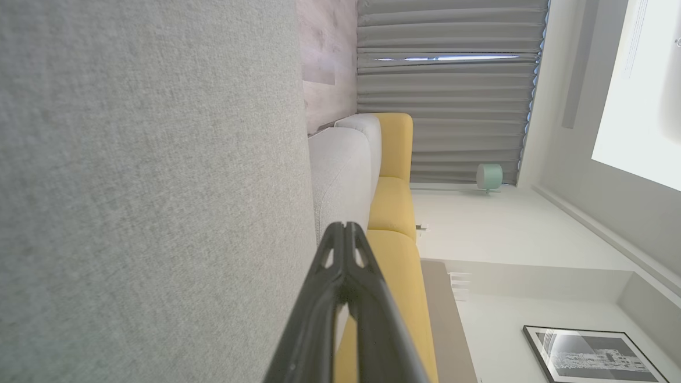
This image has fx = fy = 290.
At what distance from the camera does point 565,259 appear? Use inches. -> Its depth is about 76.5 inches.
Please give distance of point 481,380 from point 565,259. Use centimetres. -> I'd say 115.1 centimetres.
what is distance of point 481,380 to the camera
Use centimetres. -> Around 137.8 centimetres.
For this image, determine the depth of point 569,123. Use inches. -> Approximately 117.7 inches.
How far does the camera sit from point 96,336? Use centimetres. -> It's about 10.3 centimetres away.
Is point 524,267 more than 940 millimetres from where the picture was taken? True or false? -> true
